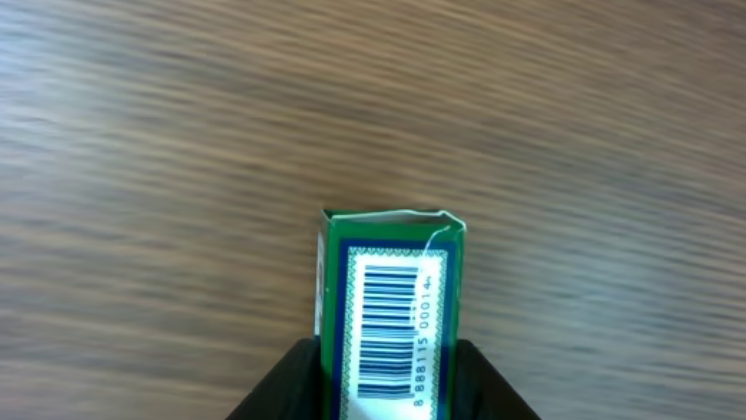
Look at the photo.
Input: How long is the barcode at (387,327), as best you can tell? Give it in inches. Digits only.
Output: 0.9
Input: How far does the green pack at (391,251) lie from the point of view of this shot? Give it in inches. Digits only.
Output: 3.2
